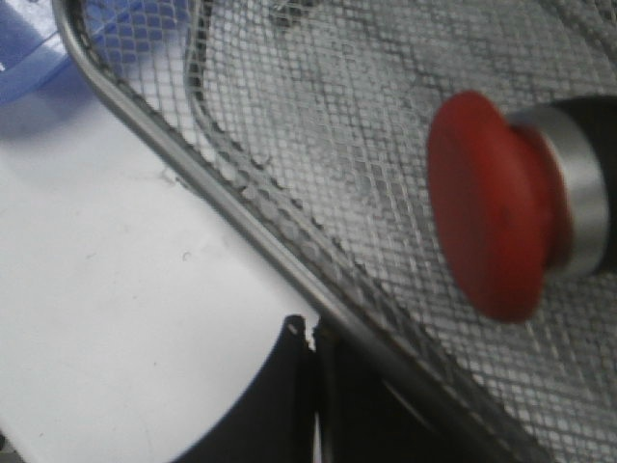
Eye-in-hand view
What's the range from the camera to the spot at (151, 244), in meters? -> I'd say 0.199 m.
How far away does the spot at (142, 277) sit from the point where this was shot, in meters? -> The depth is 0.196 m.
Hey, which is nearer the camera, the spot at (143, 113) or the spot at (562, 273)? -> The spot at (562, 273) is nearer.
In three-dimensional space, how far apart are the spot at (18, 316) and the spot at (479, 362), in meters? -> About 0.183 m, straight-line.
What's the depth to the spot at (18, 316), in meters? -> 0.195 m from the camera.
